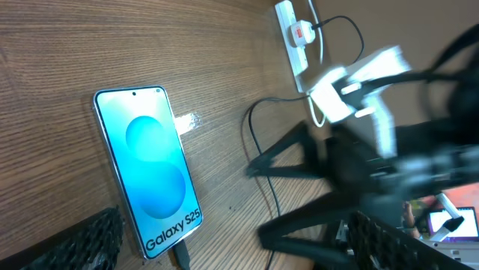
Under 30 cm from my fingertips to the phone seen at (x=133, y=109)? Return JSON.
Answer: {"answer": true}
